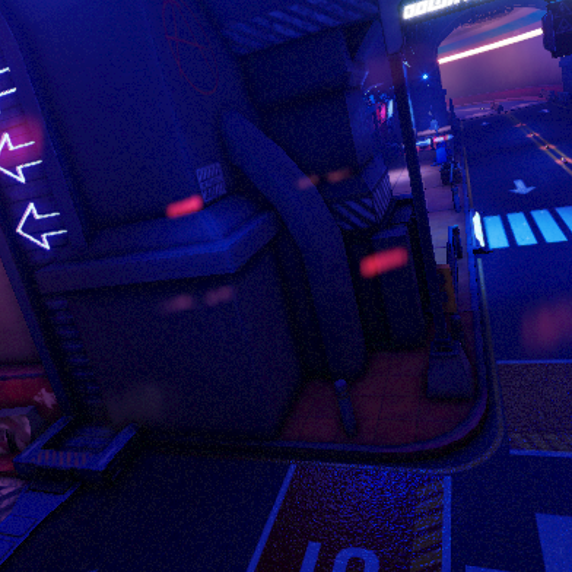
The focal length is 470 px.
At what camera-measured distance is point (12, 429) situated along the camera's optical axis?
35.4 ft

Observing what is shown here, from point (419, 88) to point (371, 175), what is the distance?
47.6 metres

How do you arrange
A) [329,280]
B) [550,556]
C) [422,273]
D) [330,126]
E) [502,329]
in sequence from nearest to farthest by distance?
1. [550,556]
2. [329,280]
3. [330,126]
4. [502,329]
5. [422,273]

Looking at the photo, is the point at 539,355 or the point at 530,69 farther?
the point at 530,69

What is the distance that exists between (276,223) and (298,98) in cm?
319

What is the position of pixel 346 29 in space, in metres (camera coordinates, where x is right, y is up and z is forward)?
(1.32, 5.64, 9.67)

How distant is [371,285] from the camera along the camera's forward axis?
429 inches

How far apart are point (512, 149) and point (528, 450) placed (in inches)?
1124

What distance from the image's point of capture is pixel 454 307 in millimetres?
8763

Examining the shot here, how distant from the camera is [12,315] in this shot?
11.7m

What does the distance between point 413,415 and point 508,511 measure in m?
2.22

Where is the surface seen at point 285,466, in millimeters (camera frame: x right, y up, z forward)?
(-37, -3143, 8806)

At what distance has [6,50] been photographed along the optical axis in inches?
305

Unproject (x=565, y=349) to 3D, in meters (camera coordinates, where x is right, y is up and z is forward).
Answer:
(5.72, -1.22, 10.05)

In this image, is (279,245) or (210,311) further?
(279,245)

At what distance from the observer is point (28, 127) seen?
8.57 m

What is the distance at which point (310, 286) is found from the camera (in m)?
9.73

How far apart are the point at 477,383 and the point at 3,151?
10.4 meters

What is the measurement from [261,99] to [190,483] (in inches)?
318

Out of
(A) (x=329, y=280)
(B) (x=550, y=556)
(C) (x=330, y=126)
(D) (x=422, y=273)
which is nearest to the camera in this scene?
(B) (x=550, y=556)

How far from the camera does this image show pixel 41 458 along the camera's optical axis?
9.91 meters

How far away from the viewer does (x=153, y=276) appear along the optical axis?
819 centimetres

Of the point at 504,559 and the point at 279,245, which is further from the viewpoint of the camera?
the point at 279,245
